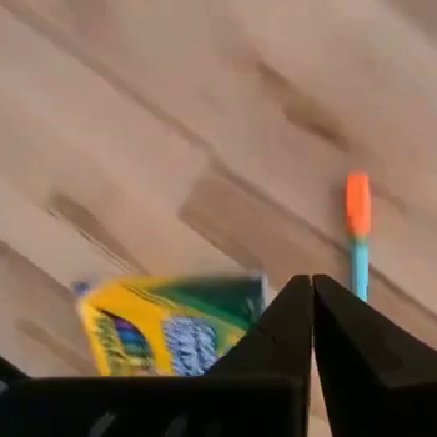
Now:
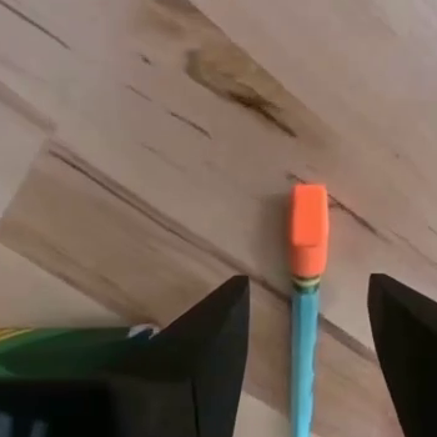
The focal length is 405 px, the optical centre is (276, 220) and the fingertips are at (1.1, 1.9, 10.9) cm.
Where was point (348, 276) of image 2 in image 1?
[389, 237]
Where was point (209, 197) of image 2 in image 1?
[298, 188]
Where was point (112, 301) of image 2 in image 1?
[240, 257]
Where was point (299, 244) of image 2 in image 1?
[351, 215]
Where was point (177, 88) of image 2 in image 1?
[279, 125]
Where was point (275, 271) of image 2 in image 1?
[339, 234]
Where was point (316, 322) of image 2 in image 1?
[367, 267]
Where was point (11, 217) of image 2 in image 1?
[188, 205]
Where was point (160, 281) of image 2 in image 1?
[268, 243]
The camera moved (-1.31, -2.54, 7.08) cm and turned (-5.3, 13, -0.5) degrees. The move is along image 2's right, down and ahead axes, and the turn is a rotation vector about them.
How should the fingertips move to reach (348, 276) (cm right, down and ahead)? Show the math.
Match in image 1: (389, 237)
Lens distortion: small
Without the rotation = (389, 237) rotated by (5.3, -13, 0.5) degrees = (294, 200)
Shift in y = 200 - 276 = -76 px
Pixels from centre = 200 - 220 = -20 px
Depth = (focal length × move down - pixels from centre × move ahead) / shift = (405 × (-2.54) - (-20) × 7.08) / (-76) = (-1028.7 - (-141.6)) / (-76) = -887.1 / (-76) = 11.7 cm
Right of the camera = (x - centre x) × depth / focal length = (348 - 276) × 11.7 / 405 = 2.1 cm
Down from the camera = (y - centre y) × depth / focal length = (276 - 220) × 11.7 / 405 = 1.6 cm
From the fingertips = (right, down, depth) - fingertips = (2.1, 1.6, 11.7) - (1.1, 1.9, 10.9) = (1.0, -0.3, 0.8) cm
Between the fingers? maybe
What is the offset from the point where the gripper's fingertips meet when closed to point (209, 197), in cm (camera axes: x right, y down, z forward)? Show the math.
Match in image 1: (298, 188)
Lens distortion: small
Without the rotation = (298, 188) rotated by (5.3, -13, 0.5) degrees = (205, 149)
Shift in y = 149 - 197 = -48 px
Pixels from centre = 149 - 220 = -71 px
Depth = (focal length × move down - pixels from centre × move ahead) / shift = (405 × (-2.54) - (-71) × 7.08) / (-48) = (-1028.7 - (-502.68)) / (-48) = -526.02 / (-48) = 11.0 cm
Right of the camera = (x - centre x) × depth / focal length = (209 - 276) × 11.0 / 405 = -1.8 cm
Down from the camera = (y - centre y) × depth / focal length = (197 - 220) × 11.0 / 405 = -0.6 cm
From the fingertips = (right, down, depth) - fingertips = (-1.8, -0.6, 11.0) - (1.1, 1.9, 10.9) = (-2.9, -2.5, 0.1) cm
Between the fingers? no
